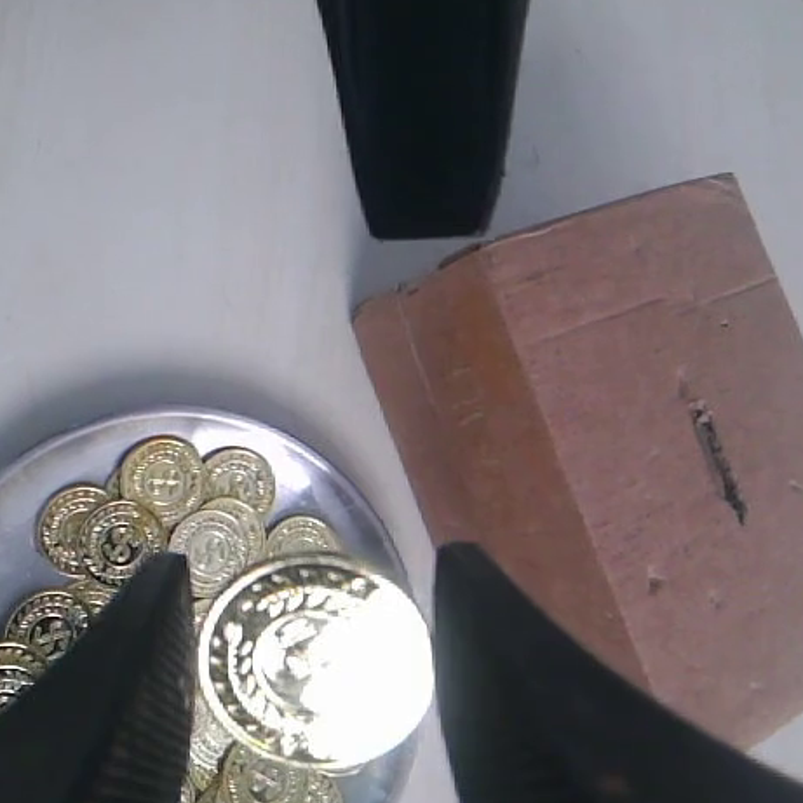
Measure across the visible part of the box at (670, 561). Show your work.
Real size ≈ 19.1 cm
Endpoints: (530, 231), (749, 747)
Size in the image = √((749 − 530)² + (747 − 231)²) = 561 px
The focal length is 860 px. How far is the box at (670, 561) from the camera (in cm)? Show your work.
Distance from the camera = focal length × real size ÷ size in the image = 860 × 19.1 ÷ 561 = 29.3 cm
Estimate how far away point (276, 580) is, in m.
0.121
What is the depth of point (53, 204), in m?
0.354
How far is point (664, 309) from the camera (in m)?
0.319
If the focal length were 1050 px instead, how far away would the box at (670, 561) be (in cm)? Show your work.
Distance from the camera = focal length × real size ÷ size in the image = 1050 × 19.1 ÷ 561 = 35.7 cm
